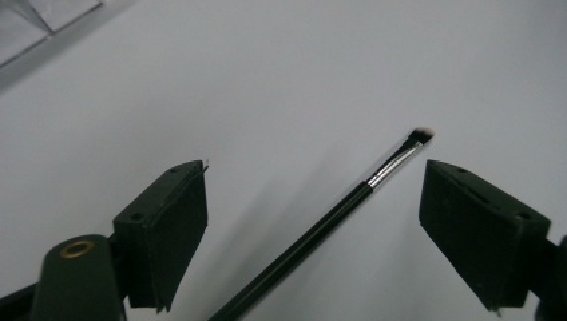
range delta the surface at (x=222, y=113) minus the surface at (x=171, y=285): 88 mm.
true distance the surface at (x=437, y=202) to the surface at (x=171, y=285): 80 mm.
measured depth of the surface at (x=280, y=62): 188 mm.
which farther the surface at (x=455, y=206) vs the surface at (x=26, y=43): The surface at (x=26, y=43).
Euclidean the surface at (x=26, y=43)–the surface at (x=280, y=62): 153 mm.
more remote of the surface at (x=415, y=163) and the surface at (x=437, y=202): The surface at (x=415, y=163).
